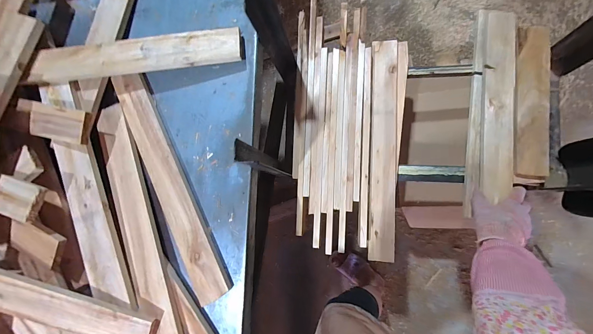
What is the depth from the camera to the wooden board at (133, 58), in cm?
48.9
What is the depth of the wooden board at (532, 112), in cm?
58.7
